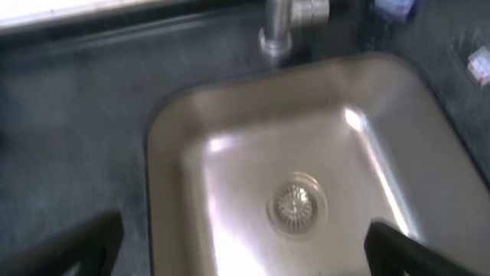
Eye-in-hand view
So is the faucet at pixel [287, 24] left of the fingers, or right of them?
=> Right.
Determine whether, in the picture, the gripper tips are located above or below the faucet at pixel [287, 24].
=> Below.
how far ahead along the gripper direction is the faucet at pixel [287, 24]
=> Approximately 27.5 centimetres.
